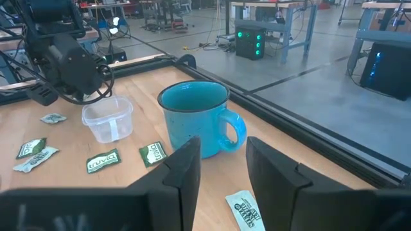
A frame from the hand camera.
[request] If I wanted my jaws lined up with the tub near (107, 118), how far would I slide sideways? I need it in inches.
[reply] left: 7.0 in
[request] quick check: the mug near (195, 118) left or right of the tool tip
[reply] left
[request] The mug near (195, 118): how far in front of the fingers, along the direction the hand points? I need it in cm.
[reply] 17.8 cm
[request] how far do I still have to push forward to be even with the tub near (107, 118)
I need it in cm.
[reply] 23.7 cm
